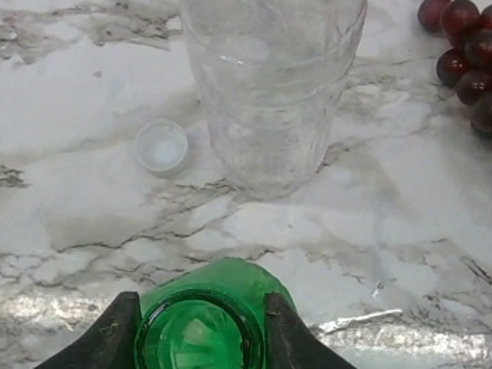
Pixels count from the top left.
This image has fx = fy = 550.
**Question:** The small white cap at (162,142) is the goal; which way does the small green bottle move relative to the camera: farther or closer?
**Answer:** farther

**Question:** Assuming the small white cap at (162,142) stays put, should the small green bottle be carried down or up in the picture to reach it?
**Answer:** up

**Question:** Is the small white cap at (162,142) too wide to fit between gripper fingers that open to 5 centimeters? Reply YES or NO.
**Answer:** NO

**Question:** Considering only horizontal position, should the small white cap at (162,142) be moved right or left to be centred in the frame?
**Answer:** right

